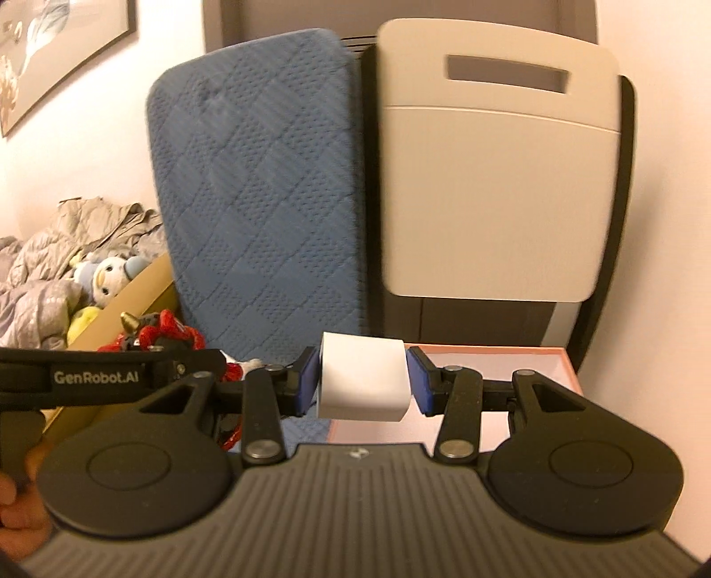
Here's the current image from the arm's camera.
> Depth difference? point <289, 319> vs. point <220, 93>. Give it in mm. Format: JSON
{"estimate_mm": 119}
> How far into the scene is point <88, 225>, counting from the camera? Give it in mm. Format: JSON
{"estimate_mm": 817}
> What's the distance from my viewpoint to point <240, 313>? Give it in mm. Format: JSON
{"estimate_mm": 485}
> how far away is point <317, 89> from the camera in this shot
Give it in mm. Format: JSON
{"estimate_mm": 322}
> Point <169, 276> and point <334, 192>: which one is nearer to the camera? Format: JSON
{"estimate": "point <334, 192>"}
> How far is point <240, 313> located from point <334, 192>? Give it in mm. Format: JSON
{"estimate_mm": 249}
